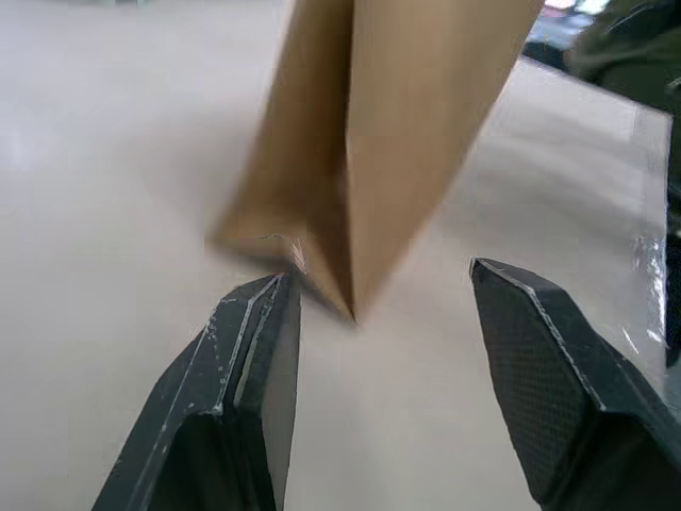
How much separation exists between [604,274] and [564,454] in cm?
25.5

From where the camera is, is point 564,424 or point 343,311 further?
point 343,311

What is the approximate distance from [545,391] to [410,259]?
157 mm

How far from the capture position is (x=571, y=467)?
2.42 inches

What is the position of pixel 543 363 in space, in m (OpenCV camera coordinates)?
(0.032, 0.017, 0.067)

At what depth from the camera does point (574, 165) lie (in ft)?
1.303

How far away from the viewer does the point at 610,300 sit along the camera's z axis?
0.255 m

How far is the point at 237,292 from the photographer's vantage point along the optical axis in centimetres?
8.2

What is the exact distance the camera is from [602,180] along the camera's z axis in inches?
15.17

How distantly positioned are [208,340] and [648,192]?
451 mm

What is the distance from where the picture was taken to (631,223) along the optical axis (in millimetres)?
335

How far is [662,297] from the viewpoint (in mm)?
269

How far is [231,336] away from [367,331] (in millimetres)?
118

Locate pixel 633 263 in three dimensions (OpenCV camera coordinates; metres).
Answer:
(0.204, 0.004, 0.292)

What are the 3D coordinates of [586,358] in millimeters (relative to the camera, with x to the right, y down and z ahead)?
(36, 15, 61)

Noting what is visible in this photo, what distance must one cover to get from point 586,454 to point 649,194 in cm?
41.9

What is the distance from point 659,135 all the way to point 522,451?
24.40 inches

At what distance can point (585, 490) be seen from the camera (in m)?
0.061

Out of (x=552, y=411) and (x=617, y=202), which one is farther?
(x=617, y=202)

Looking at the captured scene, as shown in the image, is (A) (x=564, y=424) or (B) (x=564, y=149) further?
(B) (x=564, y=149)

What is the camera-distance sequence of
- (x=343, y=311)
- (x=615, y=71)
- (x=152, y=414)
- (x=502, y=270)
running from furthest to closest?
(x=615, y=71)
(x=343, y=311)
(x=502, y=270)
(x=152, y=414)

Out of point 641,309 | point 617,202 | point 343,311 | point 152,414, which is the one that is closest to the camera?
point 152,414

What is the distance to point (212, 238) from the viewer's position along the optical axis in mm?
209
